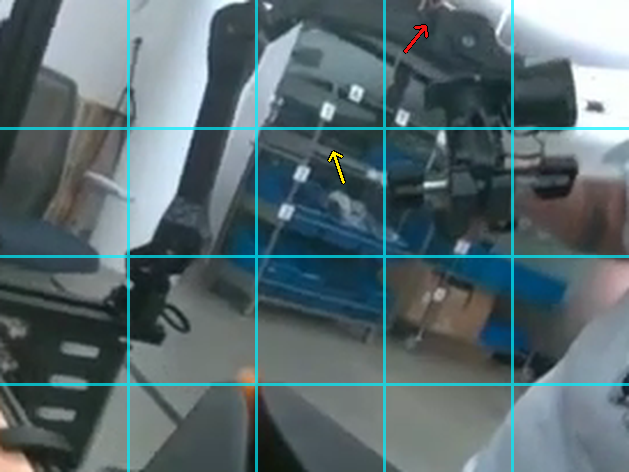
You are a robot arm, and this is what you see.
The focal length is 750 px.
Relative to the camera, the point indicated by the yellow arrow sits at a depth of 5.39 m.
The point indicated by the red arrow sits 0.83 m from the camera.
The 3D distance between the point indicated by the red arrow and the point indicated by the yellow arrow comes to 4.57 m.
